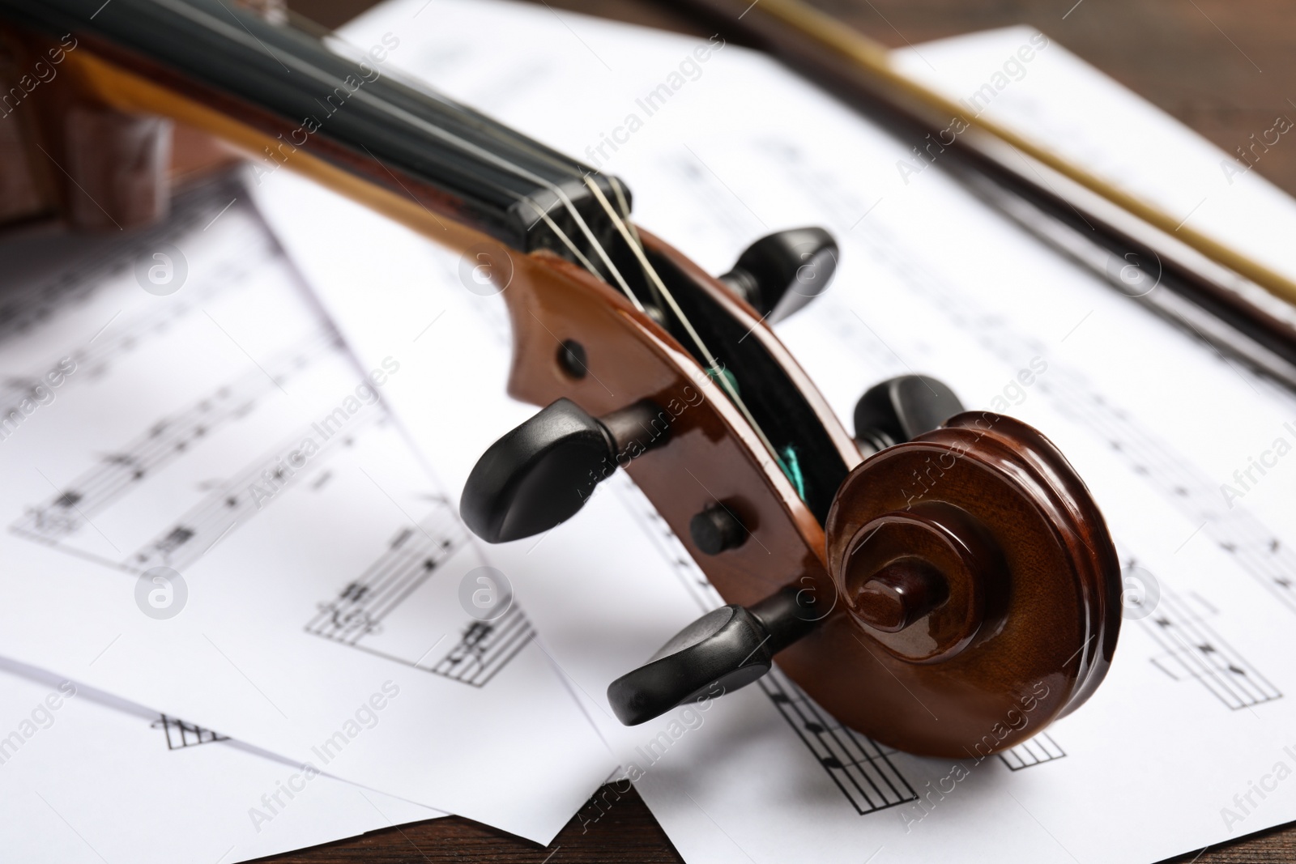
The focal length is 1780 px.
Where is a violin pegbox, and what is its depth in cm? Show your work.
Pixel: (840, 520)
Edges: (513, 328), (1099, 680)
Span in pixels = √((1099 − 513)² + (680 − 328)²) = 684 px
Actual span ≈ 9.4 cm
Distance from the camera = focal length × actual span ÷ span in pixels = 1780 × 9.4 ÷ 684 = 24.5 cm
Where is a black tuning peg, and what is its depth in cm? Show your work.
Pixel: (714, 656)
Edges: (613, 710), (813, 602)
Span in pixels = √((813 − 613)² + (710 − 602)²) = 227 px
Actual span ≈ 3.0 cm
Distance from the camera = focal length × actual span ÷ span in pixels = 1780 × 3.0 ÷ 227 = 23.5 cm
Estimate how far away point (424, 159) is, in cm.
28.3
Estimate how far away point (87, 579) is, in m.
0.278
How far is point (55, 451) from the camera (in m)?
0.303
